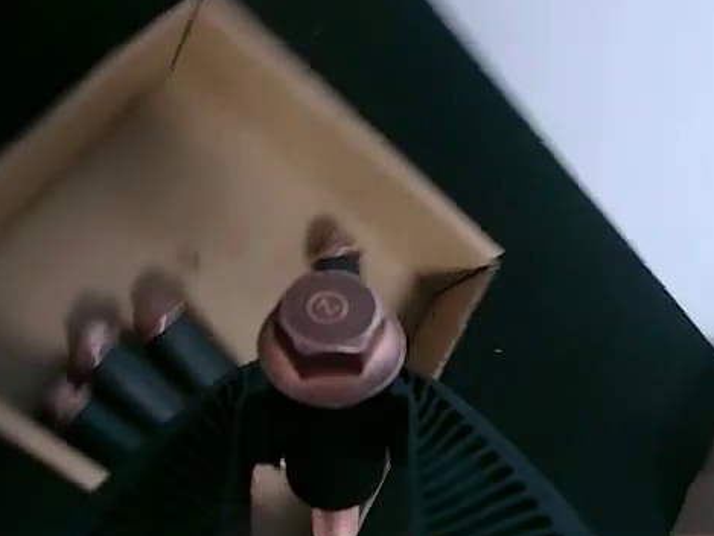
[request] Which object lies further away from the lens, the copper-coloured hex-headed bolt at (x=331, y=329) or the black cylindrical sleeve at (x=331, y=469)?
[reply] black cylindrical sleeve
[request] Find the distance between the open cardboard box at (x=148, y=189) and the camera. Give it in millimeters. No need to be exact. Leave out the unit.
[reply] 260
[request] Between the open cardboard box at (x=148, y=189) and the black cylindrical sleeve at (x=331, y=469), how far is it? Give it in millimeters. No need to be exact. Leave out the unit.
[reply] 169
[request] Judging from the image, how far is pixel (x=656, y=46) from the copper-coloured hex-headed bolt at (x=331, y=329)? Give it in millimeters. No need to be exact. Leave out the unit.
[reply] 288
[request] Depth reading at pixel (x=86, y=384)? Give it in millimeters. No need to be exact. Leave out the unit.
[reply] 231
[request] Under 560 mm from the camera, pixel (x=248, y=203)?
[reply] Yes.
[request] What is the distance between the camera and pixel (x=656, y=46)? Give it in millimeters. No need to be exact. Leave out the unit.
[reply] 322
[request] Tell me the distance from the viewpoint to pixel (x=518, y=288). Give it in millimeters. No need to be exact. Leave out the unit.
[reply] 338
